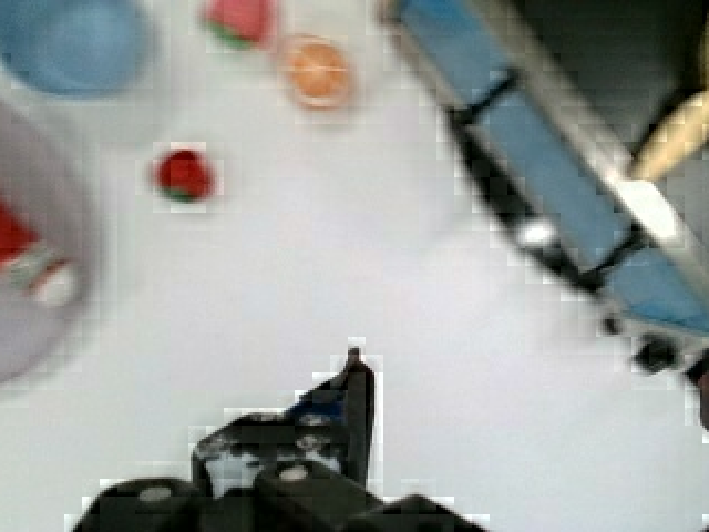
[request] Estimate the distance from the camera to pixel 78,240. (in cm) Roughly is fine. Spell it out.
[reply] fifty-eight centimetres
[request] In this picture, how far from the camera is pixel 260,256? (in cm) Roughly is fine. Spell it out.
[reply] fifty-seven centimetres
[request] How much distance separates the camera from pixel 83,344? (in cm) Roughly is fine. Spell it out.
[reply] fifty-eight centimetres
[request] Determine the distance from pixel 78,240 to pixel 636,433. (in cm) Roughly is fine. Spell it out.
[reply] forty-eight centimetres
[request] What's the range from the camera to pixel 94,125? (in cm) Roughly is fine. Spell it out.
[reply] fifty-eight centimetres
[request] Check whether the distance from the camera to pixel 322,435 is below 7 centimetres. Yes or no?
[reply] no
[request] From the camera's point of view, is pixel 665,391 more than 30 centimetres away? Yes or no?
[reply] yes
